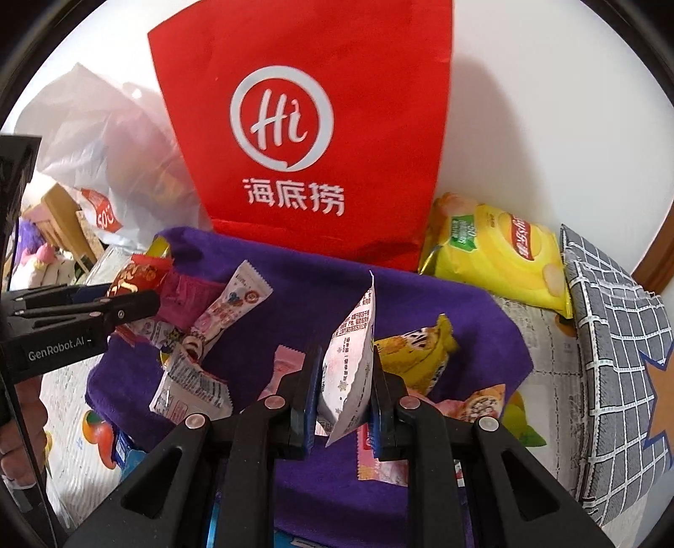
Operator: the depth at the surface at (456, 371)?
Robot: Approximately 176 millimetres
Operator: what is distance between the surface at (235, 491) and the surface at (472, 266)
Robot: Approximately 234 millimetres
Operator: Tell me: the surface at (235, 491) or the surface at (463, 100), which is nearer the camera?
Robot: The surface at (235, 491)
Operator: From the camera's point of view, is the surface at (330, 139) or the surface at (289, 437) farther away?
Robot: The surface at (330, 139)
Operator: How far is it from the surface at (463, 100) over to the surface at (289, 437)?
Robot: Approximately 307 millimetres
